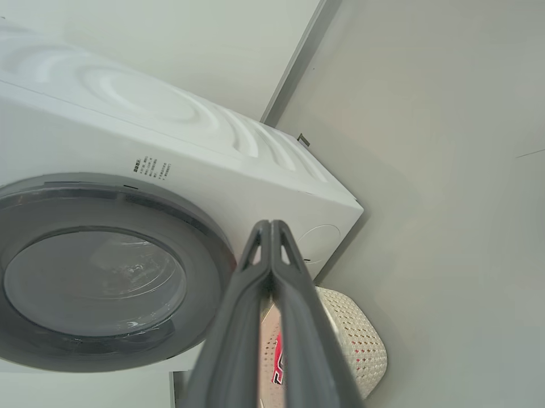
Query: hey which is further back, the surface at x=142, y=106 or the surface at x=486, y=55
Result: Of the surface at x=142, y=106 and the surface at x=486, y=55, the more distant from the viewpoint is the surface at x=486, y=55.
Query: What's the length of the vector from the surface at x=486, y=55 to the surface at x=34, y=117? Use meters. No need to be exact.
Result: A straight line from the surface at x=486, y=55 to the surface at x=34, y=117 would be 0.54 metres long.
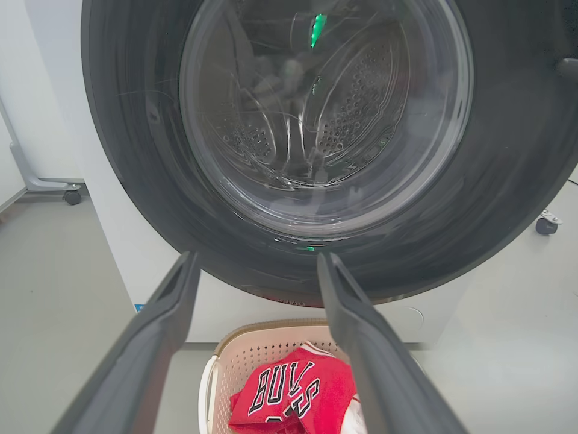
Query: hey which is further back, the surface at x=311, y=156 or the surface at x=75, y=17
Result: Of the surface at x=311, y=156 and the surface at x=75, y=17, the more distant from the viewpoint is the surface at x=311, y=156.
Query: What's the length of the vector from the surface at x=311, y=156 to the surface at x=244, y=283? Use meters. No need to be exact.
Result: A straight line from the surface at x=311, y=156 to the surface at x=244, y=283 would be 0.19 metres long.
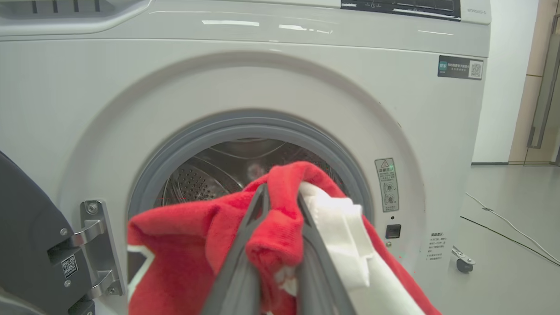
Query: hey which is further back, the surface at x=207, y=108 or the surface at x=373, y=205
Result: Of the surface at x=207, y=108 and the surface at x=373, y=205, the more distant from the viewpoint is the surface at x=373, y=205.
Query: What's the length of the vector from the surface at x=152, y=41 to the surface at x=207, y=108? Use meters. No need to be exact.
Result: A straight line from the surface at x=152, y=41 to the surface at x=207, y=108 would be 0.08 metres long.
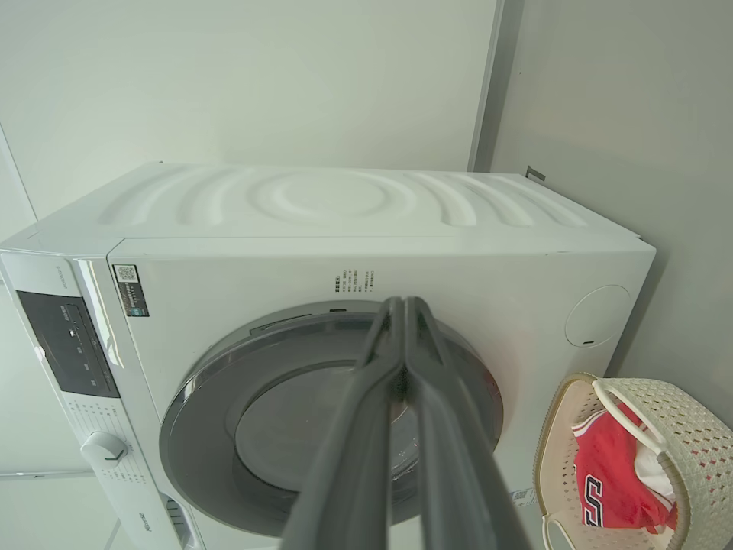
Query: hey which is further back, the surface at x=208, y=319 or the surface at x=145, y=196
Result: Of the surface at x=208, y=319 and the surface at x=145, y=196, the more distant from the viewpoint is the surface at x=145, y=196.
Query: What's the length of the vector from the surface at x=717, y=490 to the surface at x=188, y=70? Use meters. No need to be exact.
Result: A straight line from the surface at x=717, y=490 to the surface at x=188, y=70 would be 0.95 metres long.
